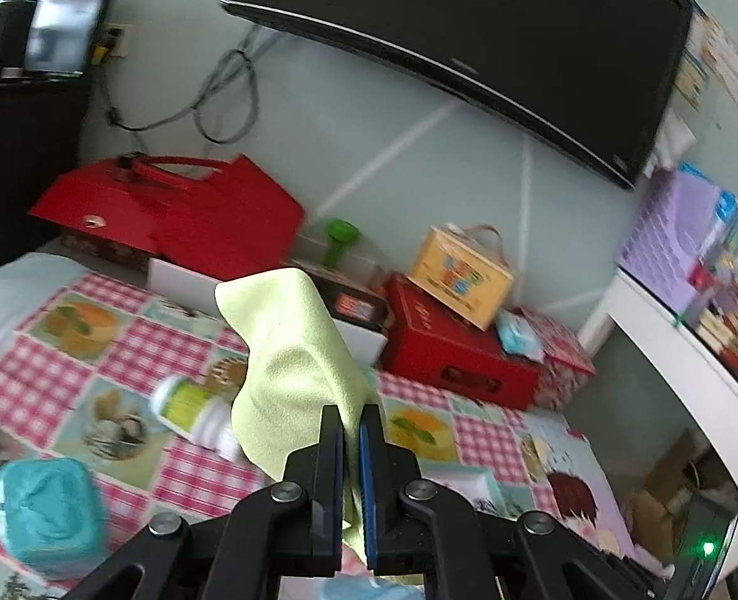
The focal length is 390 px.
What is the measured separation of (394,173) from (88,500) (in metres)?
0.797

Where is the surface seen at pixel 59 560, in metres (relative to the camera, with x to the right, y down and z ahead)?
(-0.197, 0.166, 0.142)

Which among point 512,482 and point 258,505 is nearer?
point 258,505

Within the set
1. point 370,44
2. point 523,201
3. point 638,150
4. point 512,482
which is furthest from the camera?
point 523,201

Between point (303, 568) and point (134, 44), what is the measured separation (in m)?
1.012

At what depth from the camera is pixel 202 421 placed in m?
0.336

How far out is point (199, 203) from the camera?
55.9 centimetres

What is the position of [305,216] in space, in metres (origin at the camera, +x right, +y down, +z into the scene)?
(-0.144, -0.191, 0.854)

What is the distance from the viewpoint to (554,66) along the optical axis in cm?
57.0

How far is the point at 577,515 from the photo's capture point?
0.465 meters

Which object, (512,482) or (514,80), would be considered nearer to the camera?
(512,482)

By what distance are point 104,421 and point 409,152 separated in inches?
29.55

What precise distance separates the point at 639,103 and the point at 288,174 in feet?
2.627

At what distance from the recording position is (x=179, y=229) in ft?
1.809

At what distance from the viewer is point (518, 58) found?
565 millimetres

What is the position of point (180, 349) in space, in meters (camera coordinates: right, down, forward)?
(-0.247, 0.064, 0.461)

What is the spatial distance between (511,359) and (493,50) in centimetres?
60.1

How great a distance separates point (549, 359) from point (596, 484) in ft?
1.035

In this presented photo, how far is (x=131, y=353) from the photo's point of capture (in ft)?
1.366

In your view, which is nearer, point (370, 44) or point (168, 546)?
point (168, 546)

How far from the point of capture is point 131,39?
2.030 ft

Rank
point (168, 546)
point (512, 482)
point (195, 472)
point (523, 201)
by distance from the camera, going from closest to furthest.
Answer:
point (168, 546) → point (195, 472) → point (512, 482) → point (523, 201)

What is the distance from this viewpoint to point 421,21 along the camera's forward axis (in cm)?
53.9
